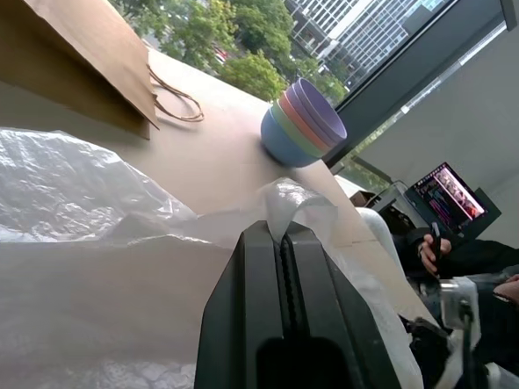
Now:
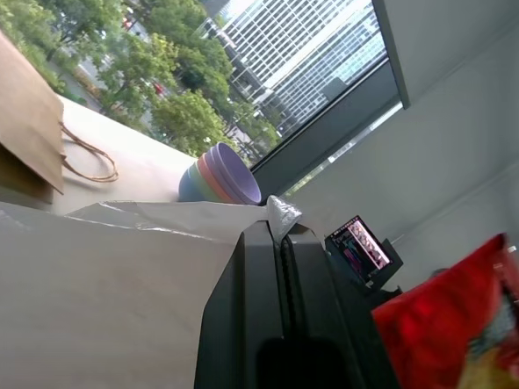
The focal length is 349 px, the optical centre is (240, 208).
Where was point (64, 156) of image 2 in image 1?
[155, 95]
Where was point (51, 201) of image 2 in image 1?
[148, 137]
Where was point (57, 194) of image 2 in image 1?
[153, 129]
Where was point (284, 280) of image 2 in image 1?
on the gripper
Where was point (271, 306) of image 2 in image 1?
on the gripper
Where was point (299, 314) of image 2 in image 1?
on the gripper
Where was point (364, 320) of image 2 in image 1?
on the gripper
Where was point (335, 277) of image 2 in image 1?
on the gripper
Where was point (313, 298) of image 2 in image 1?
on the gripper
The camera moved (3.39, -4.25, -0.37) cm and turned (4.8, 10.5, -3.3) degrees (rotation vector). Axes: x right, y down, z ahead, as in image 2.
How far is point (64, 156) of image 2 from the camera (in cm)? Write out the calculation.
In image 1: (155, 95)
Lens distortion: small
Without the rotation = (155, 95) rotated by (-4.8, -10.5, 3.3) degrees = (93, 114)
Shift in y = 114 - 156 = -42 px
Pixels from centre = 114 - 208 = -94 px
Depth = (focal length · move down - pixels from centre · move ahead) / shift = (349 · (-4.25) - (-94) · (-0.37)) / (-42) = (-1483.25 - 34.78) / (-42) = -1518.03 / (-42) = 36.1 cm
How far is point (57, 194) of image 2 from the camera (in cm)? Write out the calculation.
In image 1: (153, 129)
Lens distortion: small
Without the rotation = (153, 129) rotated by (-4.8, -10.5, 3.3) degrees = (87, 148)
Shift in y = 148 - 194 = -46 px
Pixels from centre = 148 - 208 = -60 px
Depth = (focal length · move down - pixels from centre · move ahead) / shift = (349 · (-4.25) - (-60) · (-0.37)) / (-46) = (-1483.25 - 22.2) / (-46) = -1505.45 / (-46) = 32.7 cm
